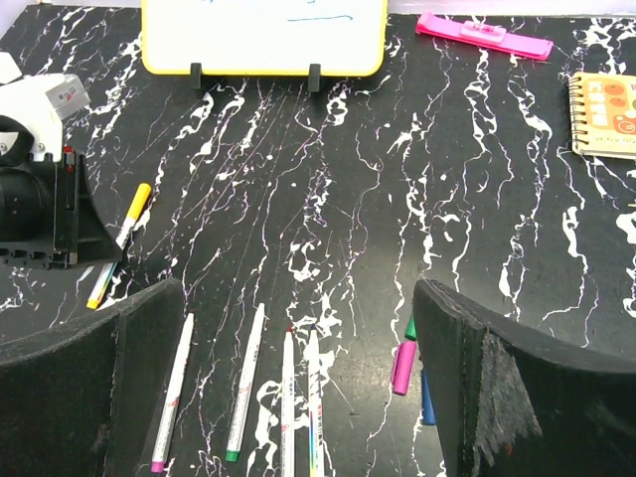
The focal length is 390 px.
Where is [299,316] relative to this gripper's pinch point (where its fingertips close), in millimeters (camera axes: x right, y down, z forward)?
(-9, 50, 204)

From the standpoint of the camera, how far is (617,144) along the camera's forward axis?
14.80 inches

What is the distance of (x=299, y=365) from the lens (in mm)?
335

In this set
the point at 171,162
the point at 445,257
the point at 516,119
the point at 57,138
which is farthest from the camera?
the point at 171,162

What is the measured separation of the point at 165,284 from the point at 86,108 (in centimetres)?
49.9

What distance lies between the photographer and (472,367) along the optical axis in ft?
0.312

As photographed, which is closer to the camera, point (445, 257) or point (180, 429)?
point (180, 429)

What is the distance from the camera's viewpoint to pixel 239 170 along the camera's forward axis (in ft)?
1.428

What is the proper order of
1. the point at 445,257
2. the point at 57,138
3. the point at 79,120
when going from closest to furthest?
the point at 57,138
the point at 445,257
the point at 79,120

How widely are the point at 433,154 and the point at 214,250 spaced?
249 millimetres

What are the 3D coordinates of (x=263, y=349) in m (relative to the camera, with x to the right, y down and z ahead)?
(-0.048, 0.094, 0.345)

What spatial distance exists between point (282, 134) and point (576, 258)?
0.322 m

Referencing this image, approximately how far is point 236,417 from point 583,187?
1.252 ft

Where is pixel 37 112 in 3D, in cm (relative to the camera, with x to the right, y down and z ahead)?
(-21.0, -9.6, 28.8)

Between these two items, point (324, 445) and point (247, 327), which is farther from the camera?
point (247, 327)

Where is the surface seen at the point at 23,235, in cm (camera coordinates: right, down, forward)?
(-22.0, -0.5, 28.8)

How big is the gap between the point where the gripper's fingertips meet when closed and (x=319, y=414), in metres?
0.201

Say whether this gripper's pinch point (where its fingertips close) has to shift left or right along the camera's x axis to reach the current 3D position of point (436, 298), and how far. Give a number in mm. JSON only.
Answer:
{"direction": "right", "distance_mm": 45}

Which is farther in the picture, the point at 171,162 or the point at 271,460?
the point at 171,162

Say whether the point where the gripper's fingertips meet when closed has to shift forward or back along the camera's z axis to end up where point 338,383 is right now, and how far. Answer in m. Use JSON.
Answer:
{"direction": "forward", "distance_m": 0.175}

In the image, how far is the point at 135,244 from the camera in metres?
0.410

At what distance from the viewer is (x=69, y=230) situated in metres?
0.305

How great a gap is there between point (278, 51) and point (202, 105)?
11.7 centimetres

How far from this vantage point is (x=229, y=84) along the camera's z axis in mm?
498

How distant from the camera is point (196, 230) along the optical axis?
408mm

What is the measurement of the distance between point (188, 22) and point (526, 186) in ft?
1.402

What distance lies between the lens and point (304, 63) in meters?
0.448
